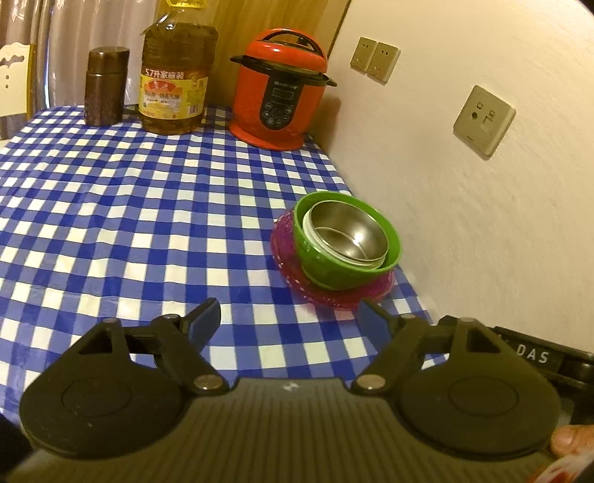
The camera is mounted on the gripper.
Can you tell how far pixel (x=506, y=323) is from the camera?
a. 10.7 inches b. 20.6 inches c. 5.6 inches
a
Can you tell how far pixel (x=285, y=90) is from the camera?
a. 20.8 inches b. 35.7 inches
a
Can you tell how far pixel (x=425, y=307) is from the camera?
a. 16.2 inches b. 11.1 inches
a
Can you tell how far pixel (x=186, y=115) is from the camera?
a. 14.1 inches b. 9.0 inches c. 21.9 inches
c
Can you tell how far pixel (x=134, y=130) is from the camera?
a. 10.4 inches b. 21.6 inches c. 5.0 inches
b
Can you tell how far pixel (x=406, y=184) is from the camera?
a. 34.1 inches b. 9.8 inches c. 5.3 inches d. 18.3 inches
d
